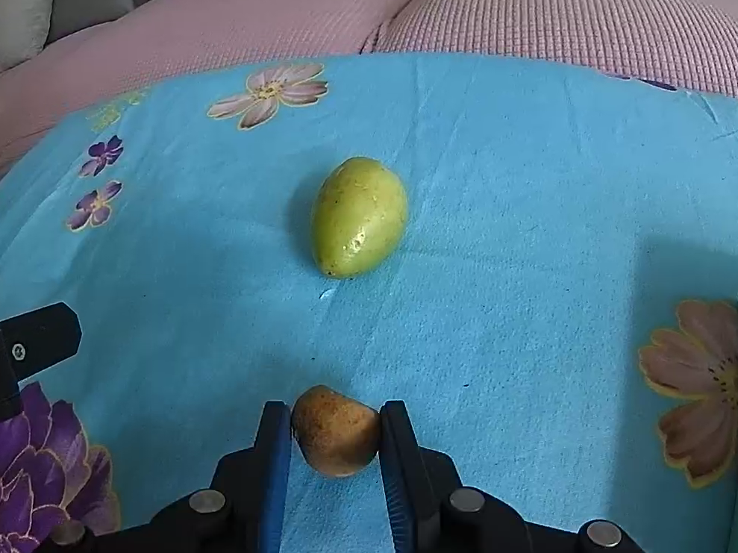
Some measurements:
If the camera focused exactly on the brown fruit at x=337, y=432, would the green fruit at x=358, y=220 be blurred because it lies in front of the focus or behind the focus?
behind the focus

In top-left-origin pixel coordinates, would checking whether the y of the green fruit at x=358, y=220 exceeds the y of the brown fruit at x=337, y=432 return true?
no

